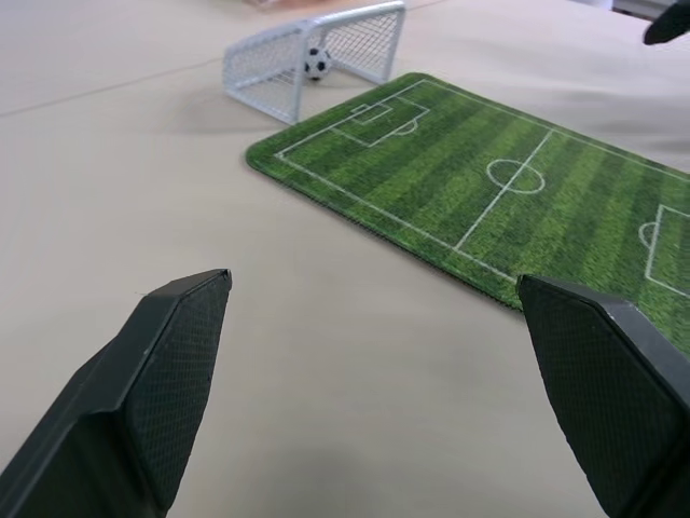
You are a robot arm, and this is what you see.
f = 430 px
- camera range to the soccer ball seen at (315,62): 296 mm
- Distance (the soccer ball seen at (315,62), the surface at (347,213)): 152 mm
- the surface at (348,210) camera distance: 202 mm
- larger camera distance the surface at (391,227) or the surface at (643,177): The surface at (643,177)
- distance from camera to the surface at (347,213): 201 mm
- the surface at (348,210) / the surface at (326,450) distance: 119 mm
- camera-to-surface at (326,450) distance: 108 mm
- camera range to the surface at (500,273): 181 mm
